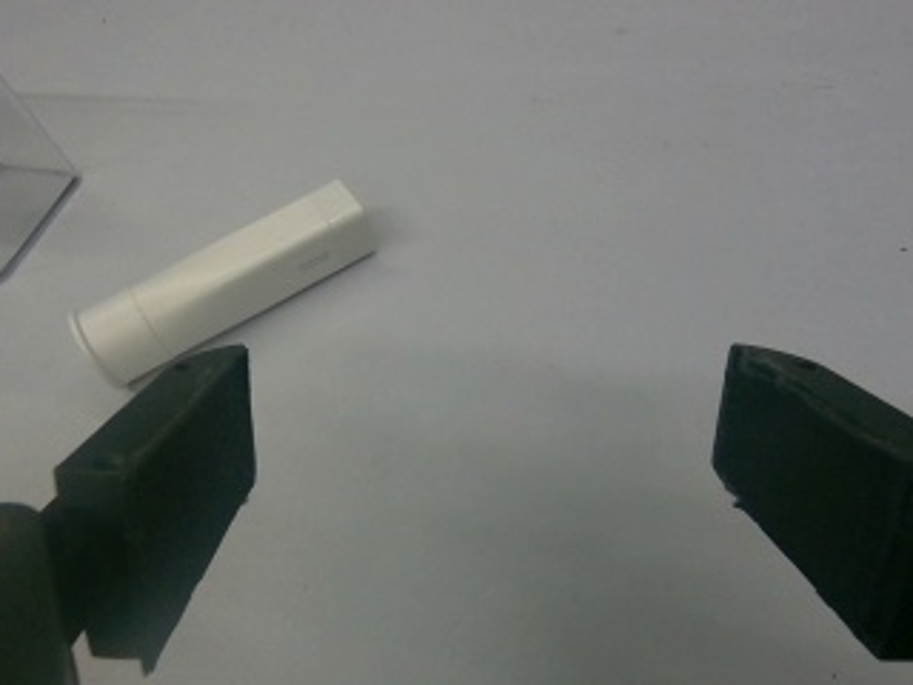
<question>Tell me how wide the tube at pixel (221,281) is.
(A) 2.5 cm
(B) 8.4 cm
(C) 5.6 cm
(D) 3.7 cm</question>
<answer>(A) 2.5 cm</answer>
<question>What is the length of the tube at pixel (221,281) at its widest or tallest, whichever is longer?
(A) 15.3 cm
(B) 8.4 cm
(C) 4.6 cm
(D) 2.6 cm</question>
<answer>(B) 8.4 cm</answer>
